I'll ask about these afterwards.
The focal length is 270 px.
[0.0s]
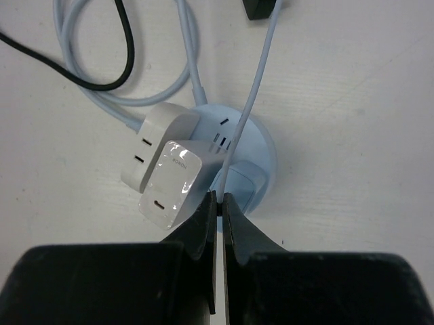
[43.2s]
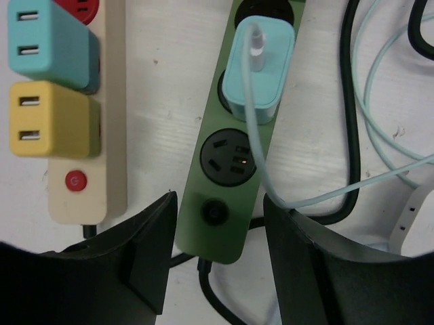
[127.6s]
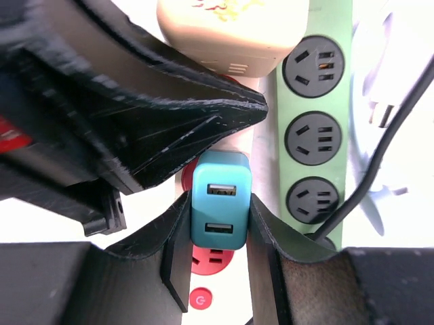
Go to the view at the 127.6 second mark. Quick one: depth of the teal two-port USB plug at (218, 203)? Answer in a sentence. The z-distance from the camera to the teal two-port USB plug at (218, 203) is 12.0 centimeters.
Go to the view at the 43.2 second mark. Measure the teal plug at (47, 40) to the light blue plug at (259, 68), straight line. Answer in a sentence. The segment joining the teal plug at (47, 40) and the light blue plug at (259, 68) has a length of 11.0 centimeters.
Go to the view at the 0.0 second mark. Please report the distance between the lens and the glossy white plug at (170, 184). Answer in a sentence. The distance from the camera to the glossy white plug at (170, 184) is 16.4 centimeters.
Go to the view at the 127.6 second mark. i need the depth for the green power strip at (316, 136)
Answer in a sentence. The green power strip at (316, 136) lies at roughly 17.7 centimeters from the camera.
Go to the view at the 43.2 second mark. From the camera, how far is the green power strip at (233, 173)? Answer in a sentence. The distance from the camera to the green power strip at (233, 173) is 16.6 centimeters.
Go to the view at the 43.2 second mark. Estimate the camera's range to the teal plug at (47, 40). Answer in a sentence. The camera is separated from the teal plug at (47, 40) by 13.6 centimeters.
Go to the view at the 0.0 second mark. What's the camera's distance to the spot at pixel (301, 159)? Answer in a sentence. Along the camera's viewing axis, the spot at pixel (301, 159) is 25.8 centimeters out.
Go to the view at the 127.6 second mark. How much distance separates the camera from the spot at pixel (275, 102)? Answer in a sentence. The range from the camera to the spot at pixel (275, 102) is 17.9 centimeters.
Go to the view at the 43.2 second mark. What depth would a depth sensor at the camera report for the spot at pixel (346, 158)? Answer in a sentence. The spot at pixel (346, 158) sits 19.0 centimeters from the camera.
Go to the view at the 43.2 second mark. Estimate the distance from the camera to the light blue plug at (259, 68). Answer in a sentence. The camera is separated from the light blue plug at (259, 68) by 12.0 centimeters.
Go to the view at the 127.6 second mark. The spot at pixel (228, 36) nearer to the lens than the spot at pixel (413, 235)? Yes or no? Yes.
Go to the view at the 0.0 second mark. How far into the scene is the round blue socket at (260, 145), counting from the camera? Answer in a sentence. The round blue socket at (260, 145) is at a depth of 20.3 centimeters.
